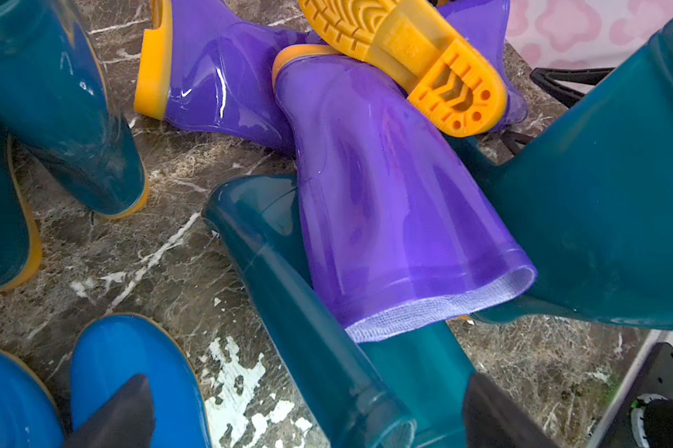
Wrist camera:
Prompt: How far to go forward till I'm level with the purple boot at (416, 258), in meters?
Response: 0.142 m

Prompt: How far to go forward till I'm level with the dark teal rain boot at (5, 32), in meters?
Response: 0.065 m

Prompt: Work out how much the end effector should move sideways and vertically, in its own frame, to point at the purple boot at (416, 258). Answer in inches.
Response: right by 3.0 in, down by 2.8 in

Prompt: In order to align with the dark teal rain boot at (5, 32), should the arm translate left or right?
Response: left

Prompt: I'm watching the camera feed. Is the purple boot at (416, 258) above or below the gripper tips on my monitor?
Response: above

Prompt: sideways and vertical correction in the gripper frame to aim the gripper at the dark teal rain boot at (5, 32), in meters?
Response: left by 0.096 m, up by 0.074 m

